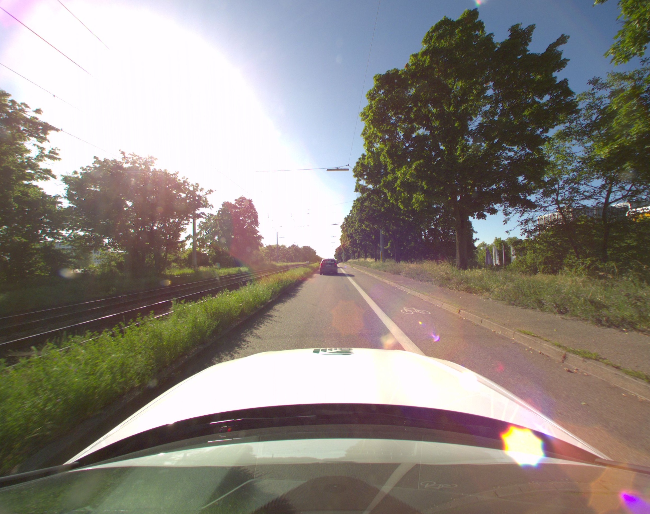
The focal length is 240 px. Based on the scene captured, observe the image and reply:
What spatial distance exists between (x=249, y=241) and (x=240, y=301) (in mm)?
44177

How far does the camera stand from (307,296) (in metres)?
9.82

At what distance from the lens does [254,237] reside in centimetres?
4827

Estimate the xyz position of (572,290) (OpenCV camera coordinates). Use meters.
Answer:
(5.82, 0.82, 5.82)

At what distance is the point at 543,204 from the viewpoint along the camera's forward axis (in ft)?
47.1

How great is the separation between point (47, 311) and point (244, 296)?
6667 mm

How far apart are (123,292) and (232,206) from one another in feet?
112

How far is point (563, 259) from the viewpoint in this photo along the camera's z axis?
1347cm

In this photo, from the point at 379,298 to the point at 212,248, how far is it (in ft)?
169

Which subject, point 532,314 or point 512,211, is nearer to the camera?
point 532,314

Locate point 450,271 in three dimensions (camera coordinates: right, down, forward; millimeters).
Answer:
(6069, 781, 12168)

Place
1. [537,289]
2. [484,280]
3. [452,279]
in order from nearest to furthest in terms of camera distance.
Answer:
[537,289], [484,280], [452,279]

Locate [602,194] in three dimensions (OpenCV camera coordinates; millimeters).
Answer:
(12130, -2666, 10801)

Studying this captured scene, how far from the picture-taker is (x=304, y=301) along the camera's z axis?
865cm

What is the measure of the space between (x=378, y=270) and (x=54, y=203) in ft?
83.6

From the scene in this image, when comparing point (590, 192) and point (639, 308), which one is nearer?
point (639, 308)

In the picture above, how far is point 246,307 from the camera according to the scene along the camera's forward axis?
6283mm

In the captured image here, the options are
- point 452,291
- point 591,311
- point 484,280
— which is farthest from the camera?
point 452,291

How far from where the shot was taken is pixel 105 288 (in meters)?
11.0

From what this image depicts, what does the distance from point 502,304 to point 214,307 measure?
7524 mm

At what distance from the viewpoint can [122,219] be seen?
2221 centimetres

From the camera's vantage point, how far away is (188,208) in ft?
81.6

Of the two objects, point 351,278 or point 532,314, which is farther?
point 351,278
